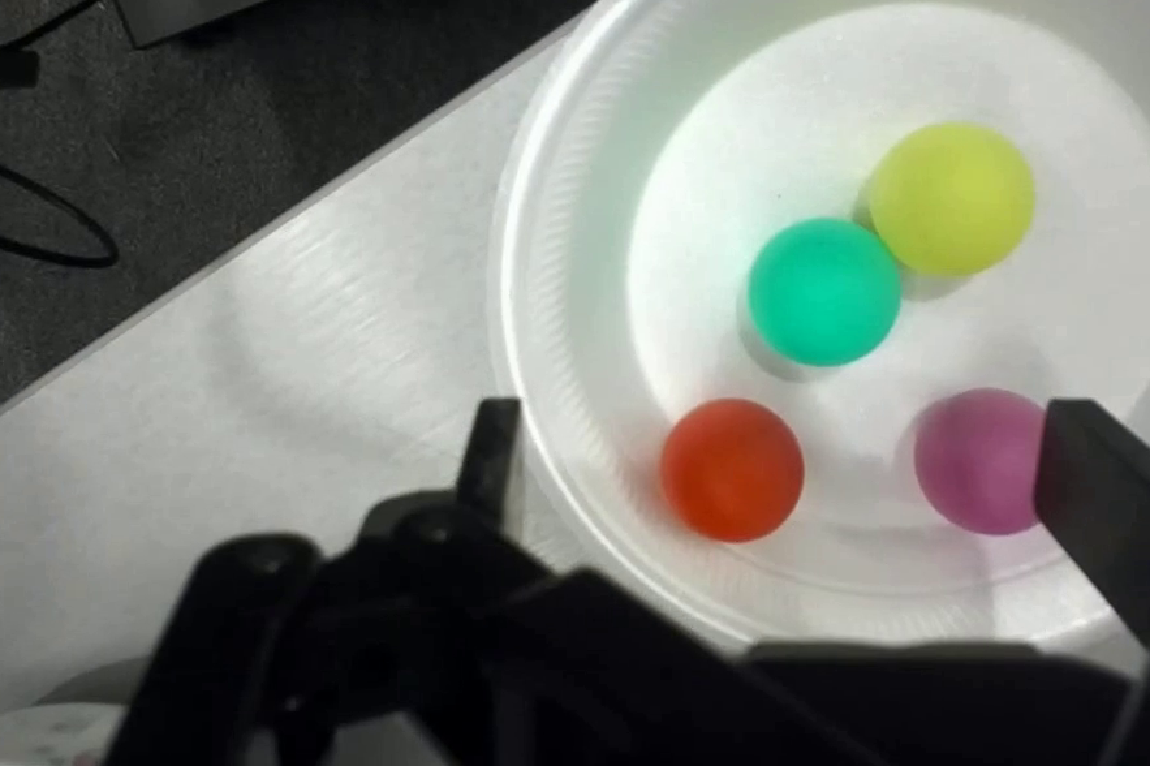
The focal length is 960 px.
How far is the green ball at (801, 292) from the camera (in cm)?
24.2
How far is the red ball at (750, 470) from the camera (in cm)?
26.0
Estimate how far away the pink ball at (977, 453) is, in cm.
25.7
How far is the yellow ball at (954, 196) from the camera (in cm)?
22.7
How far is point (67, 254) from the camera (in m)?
1.126
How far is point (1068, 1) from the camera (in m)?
0.241
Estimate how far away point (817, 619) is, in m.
0.303
